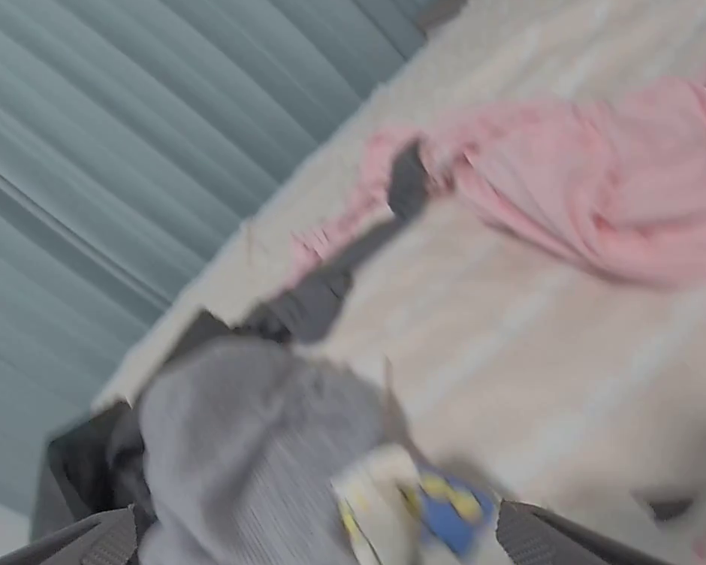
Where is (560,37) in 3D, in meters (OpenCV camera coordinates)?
(0.257, -0.300, 0.411)

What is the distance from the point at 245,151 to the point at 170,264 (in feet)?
1.510

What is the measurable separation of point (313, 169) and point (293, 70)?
0.558 meters

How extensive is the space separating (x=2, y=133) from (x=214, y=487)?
4.618 feet

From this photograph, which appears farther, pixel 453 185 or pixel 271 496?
pixel 453 185

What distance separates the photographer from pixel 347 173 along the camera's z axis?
2.028 ft

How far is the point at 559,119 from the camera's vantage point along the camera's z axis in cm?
21.2

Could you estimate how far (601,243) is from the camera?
0.173 meters

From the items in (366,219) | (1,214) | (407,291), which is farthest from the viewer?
(1,214)

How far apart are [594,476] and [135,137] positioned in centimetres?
133.0

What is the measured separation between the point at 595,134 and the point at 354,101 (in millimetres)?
1186

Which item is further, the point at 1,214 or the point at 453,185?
the point at 1,214

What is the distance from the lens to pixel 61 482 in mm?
227

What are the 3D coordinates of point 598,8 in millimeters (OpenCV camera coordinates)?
(309, -340, 391)

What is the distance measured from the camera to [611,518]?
0.117m

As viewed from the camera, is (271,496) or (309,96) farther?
(309,96)

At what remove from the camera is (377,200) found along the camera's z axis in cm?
43.0

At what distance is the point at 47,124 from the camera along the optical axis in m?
0.963

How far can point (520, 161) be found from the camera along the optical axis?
0.211m

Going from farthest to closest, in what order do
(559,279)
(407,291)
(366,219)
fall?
(366,219) > (407,291) > (559,279)

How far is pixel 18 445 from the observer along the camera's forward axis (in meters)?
1.291

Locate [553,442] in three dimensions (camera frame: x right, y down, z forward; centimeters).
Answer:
(9.3, 7.0, 15.9)

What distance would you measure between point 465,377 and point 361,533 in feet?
0.385
